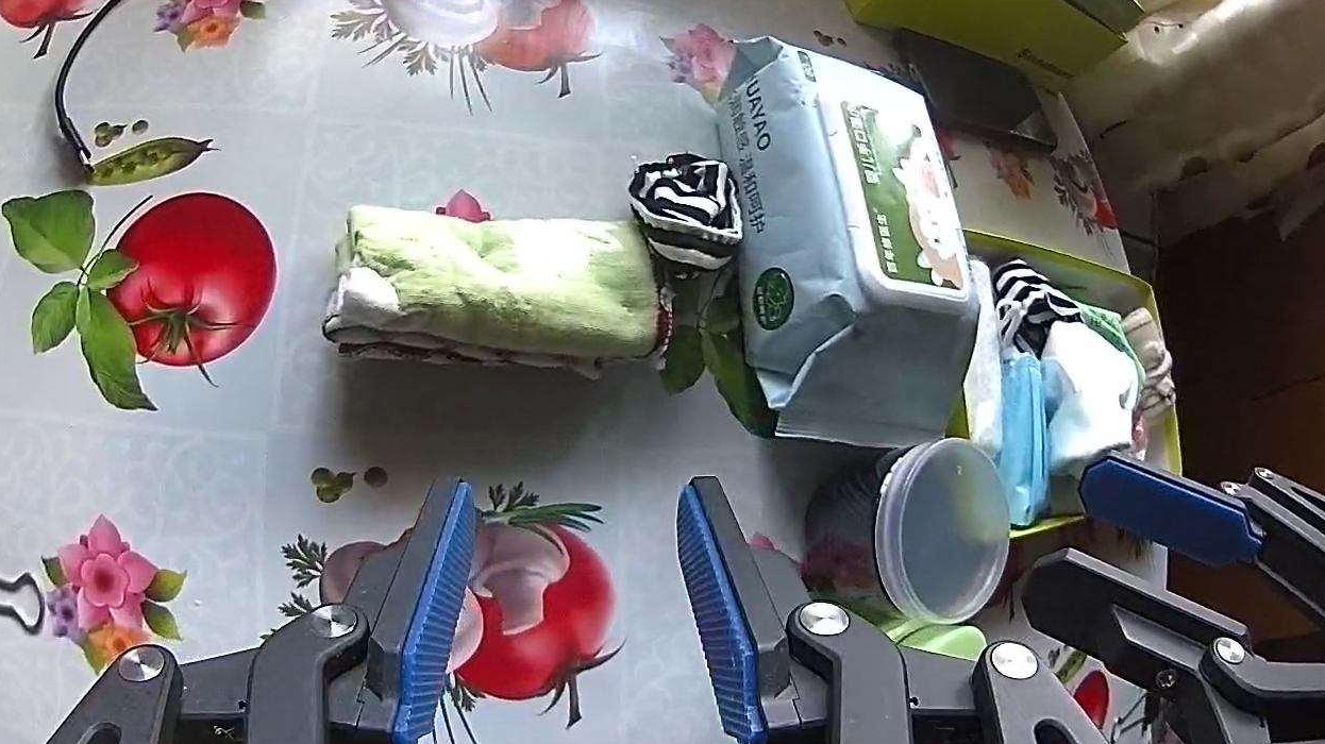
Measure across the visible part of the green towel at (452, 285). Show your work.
Physical size ≈ 10.5 cm
Endpoints: (339, 278), (659, 298)
Apparent size = √((659 - 339)² + (298 - 278)²) = 321 px
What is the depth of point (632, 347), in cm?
22.0
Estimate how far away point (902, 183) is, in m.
0.23
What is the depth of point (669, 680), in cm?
22.0
